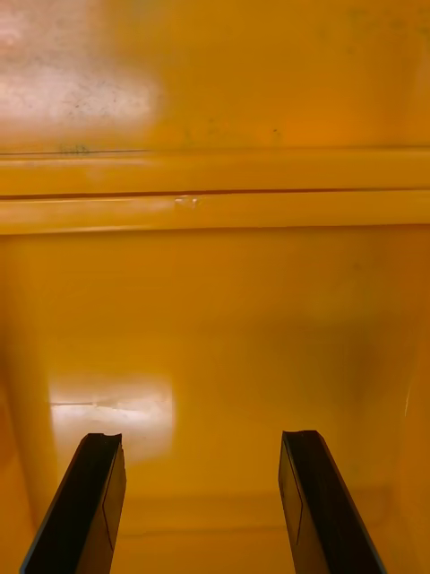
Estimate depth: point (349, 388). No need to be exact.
258 millimetres
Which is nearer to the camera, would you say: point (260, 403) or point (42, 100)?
point (42, 100)
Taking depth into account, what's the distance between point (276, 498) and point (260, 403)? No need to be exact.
95 millimetres
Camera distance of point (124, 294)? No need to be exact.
231 millimetres
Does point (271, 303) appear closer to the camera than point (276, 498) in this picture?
yes
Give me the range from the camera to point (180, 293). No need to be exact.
232 millimetres
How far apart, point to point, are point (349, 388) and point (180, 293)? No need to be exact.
144 millimetres
